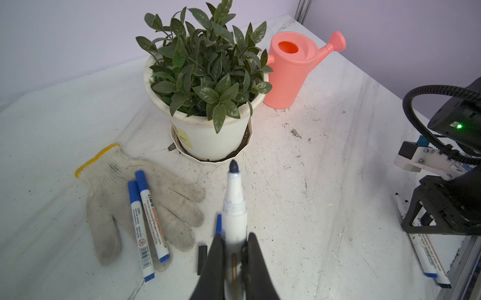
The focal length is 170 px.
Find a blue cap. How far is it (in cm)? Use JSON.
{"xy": [139, 174], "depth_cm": 28.1}
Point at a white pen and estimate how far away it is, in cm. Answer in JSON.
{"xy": [234, 211], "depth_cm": 7.7}
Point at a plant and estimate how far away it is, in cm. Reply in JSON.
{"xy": [208, 68], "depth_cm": 18.2}
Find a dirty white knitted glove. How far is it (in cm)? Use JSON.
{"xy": [107, 172], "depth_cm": 28.6}
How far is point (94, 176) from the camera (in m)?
0.281
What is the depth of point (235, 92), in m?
0.171
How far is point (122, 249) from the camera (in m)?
0.246
